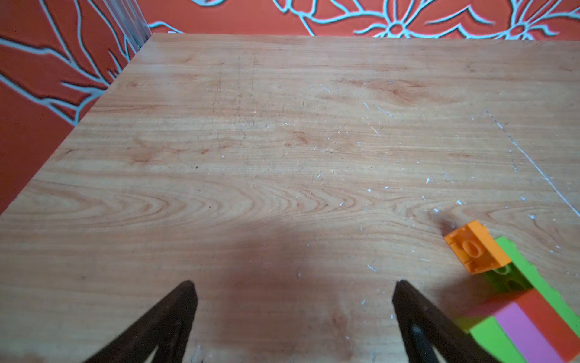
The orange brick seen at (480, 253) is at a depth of 15.5 centimetres.
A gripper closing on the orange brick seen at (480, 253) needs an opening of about 3.2 centimetres.
